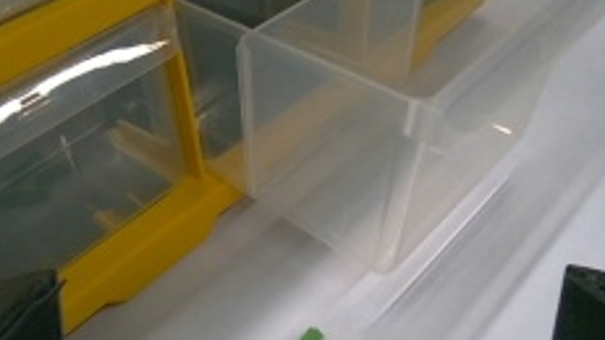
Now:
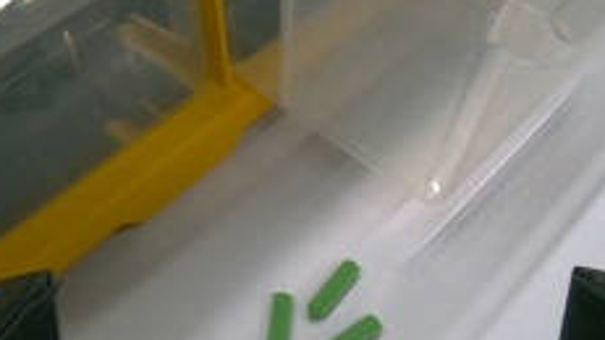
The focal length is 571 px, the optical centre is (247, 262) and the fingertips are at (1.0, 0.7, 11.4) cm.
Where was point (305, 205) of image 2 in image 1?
[274, 281]
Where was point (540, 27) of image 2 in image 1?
[439, 122]
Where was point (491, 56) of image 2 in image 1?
[408, 146]
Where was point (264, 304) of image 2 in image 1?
out of view
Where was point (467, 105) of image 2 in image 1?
[397, 188]
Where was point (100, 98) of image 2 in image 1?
[91, 191]
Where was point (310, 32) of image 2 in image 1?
[274, 131]
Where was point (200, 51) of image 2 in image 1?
[177, 149]
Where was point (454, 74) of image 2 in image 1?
[387, 163]
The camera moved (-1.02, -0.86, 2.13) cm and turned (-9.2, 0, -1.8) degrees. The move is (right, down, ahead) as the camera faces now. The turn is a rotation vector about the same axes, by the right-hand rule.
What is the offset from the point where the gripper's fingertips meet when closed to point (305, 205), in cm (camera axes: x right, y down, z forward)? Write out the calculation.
In image 1: (274, 281)
Lens distortion: small
Without the rotation = (274, 281) rotated by (9.2, 0, 1.8) degrees = (275, 190)
Disparity in x = 275 − 305 = -30 px
Pixels from centre = 275 − 247 = 28 px
Depth = (focal length × move right − pixels from centre × move ahead) / disparity = (571 × (-1.02) − 28 × 2.13) / (-30) = (-582.42 − 59.64) / (-30) = -642.06 / (-30) = 21.4 cm
Right of the camera = (x − centre x) × depth / focal length = (305 − 247) × 21.4 / 571 = 2.2 cm
Down from the camera = (y − centre y) × depth / focal length = (205 − 262) × 21.4 / 571 = -2.1 cm
From the fingertips = (right, down, depth) − fingertips = (2.2, -2.1, 21.4) − (1.0, 0.7, 11.4) = (1.2, -2.8, 10.0) cm
If I closed now, would that point be between the fingertips? no
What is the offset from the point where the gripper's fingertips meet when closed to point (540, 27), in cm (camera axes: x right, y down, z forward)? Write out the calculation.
In image 1: (439, 122)
Lens distortion: small
Without the rotation = (439, 122) rotated by (9.2, 0, 1.8) degrees = (455, 27)
Disparity in x = 455 − 540 = -85 px
Pixels from centre = 455 − 247 = 208 px
Depth = (focal length × move right − pixels from centre × move ahead) / disparity = (571 × (-1.02) − 208 × 2.13) / (-85) = (-582.42 − 443.04) / (-85) = -1025.46 / (-85) = 12.1 cm
Right of the camera = (x − centre x) × depth / focal length = (540 − 247) × 12.1 / 571 = 6.2 cm
Down from the camera = (y − centre y) × depth / focal length = (27 − 262) × 12.1 / 571 = -5.0 cm
From the fingertips = (right, down, depth) − fingertips = (6.2, -5.0, 12.1) − (1.0, 0.7, 11.4) = (5.2, -5.7, 0.7) cm
If I closed now, would that point be between the fingertips? no
